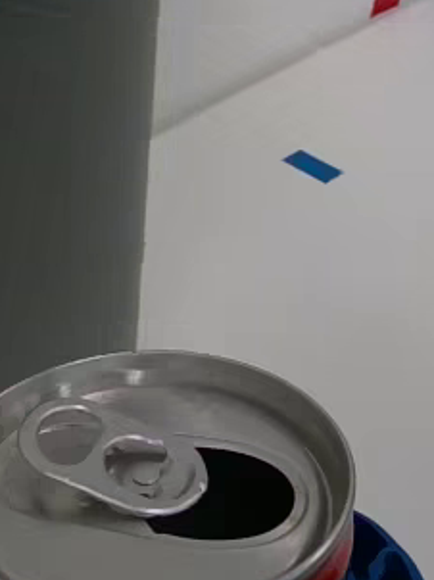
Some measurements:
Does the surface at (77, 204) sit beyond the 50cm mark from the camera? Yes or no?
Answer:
no
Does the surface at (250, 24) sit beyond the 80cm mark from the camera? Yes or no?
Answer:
no
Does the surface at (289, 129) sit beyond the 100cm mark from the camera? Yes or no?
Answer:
no
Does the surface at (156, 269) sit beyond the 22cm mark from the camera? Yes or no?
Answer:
yes
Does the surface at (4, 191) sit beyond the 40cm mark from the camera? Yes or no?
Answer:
no
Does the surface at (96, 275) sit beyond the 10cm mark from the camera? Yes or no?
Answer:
yes
